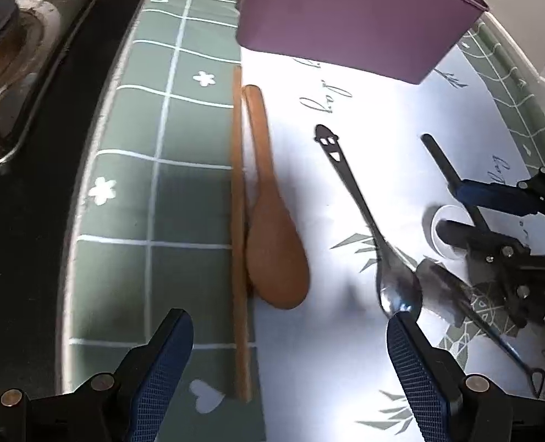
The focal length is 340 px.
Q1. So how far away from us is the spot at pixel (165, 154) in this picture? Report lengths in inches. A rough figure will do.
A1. Approx. 7 in

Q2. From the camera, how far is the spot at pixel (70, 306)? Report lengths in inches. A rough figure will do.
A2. Approx. 5 in

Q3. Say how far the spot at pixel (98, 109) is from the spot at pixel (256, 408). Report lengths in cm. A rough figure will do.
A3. Approx. 18 cm

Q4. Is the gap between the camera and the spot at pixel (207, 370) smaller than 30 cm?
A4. Yes

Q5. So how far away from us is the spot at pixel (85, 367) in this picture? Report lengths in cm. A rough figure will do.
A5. Approx. 12 cm

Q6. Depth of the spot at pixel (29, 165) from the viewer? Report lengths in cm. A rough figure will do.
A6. Approx. 15 cm

